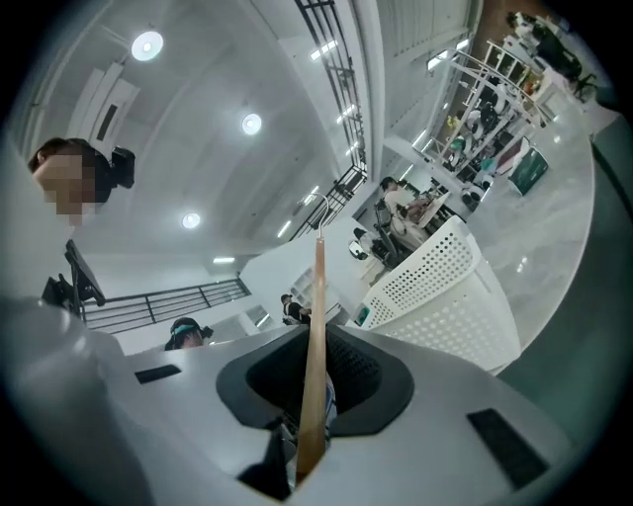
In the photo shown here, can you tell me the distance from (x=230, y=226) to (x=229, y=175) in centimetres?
235.9

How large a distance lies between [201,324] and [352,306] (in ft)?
12.121

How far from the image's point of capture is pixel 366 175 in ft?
17.809

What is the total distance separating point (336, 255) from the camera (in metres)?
3.828

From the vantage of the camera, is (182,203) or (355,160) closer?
(182,203)

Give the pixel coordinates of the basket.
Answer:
(445, 288)

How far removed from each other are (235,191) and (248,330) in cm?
489.9

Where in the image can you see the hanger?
(316, 325)

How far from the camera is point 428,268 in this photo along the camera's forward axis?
357 millimetres

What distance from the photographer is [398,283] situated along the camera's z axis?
0.436 m

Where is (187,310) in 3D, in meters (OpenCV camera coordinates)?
(-3.204, 1.484, 2.872)

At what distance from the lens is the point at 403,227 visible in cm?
173.7

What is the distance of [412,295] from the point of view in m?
0.412

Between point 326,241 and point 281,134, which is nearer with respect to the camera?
point 326,241

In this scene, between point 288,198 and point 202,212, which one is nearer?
point 202,212

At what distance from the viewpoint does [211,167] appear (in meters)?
3.796

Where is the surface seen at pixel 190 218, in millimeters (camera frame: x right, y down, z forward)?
(-3535, -901, 3404)

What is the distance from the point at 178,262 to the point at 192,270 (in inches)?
21.13

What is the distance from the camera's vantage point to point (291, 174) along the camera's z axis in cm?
645.2
